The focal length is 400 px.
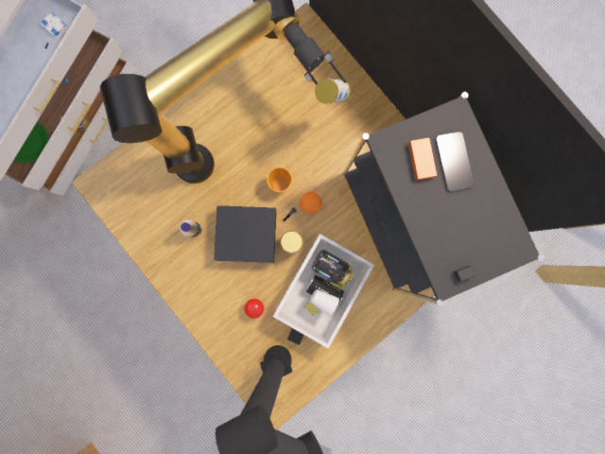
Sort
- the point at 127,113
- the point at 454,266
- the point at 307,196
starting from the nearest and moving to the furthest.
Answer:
the point at 127,113 < the point at 454,266 < the point at 307,196

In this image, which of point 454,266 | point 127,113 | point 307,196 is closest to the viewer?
point 127,113

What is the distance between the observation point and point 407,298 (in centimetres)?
139.9

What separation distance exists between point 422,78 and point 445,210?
1.595 ft

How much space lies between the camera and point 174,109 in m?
1.435

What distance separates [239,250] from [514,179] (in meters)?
0.871

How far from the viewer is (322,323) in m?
1.382

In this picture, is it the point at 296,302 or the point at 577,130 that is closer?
the point at 577,130

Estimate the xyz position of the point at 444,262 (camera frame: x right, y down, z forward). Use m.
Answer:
(0.343, 0.086, 0.971)

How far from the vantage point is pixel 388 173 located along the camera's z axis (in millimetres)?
985

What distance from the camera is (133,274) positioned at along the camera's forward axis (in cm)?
224.9

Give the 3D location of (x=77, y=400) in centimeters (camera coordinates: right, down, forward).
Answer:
(-122.6, 94.3, 218.8)

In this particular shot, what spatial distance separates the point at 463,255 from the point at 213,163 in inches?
34.11

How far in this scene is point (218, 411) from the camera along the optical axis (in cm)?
219.9

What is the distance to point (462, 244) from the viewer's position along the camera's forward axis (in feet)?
3.200

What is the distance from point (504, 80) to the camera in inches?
37.61

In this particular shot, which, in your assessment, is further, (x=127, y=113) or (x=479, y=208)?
(x=479, y=208)

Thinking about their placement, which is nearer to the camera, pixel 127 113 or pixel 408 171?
pixel 127 113

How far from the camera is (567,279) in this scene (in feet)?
6.771

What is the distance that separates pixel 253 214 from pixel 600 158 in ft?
3.073

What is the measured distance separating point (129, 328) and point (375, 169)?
1.720 meters

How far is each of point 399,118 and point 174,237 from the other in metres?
0.904

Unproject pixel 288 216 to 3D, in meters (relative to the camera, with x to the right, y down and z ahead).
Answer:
(-0.048, -0.038, 1.400)
